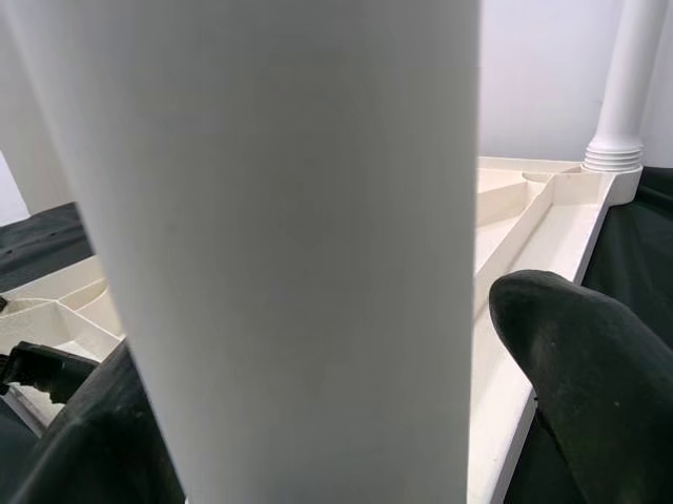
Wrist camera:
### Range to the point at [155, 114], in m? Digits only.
0.041

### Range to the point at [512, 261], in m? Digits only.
0.327

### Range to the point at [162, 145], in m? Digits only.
0.042

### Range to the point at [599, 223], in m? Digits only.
0.377

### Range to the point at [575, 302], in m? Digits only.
0.073

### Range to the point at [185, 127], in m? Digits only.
0.042

